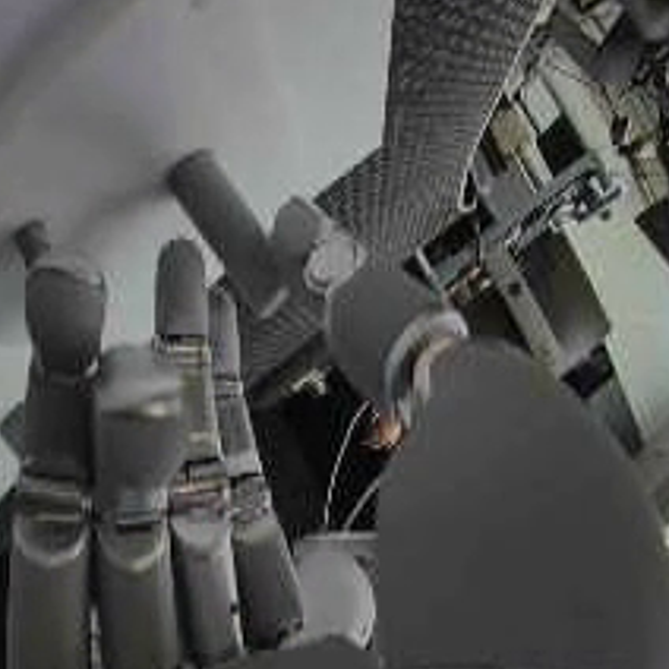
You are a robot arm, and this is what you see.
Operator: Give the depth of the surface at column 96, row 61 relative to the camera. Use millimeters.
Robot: about 76mm
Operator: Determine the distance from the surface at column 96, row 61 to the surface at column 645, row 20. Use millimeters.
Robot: about 2639mm
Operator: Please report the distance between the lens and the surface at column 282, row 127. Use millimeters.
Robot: about 154mm
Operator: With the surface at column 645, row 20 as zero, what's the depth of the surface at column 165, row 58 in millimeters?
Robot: about -1576mm
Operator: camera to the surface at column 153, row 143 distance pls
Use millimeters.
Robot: about 109mm
